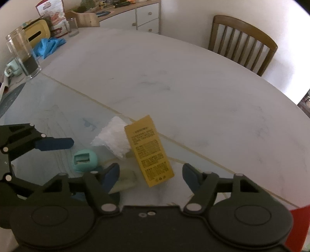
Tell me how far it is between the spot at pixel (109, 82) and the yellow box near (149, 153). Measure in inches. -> 7.5in
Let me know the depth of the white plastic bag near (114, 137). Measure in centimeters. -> 18.0cm
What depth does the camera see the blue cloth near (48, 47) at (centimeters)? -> 35.3cm
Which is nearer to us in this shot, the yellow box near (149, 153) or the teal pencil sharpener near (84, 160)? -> the yellow box
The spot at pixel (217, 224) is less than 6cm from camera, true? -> yes
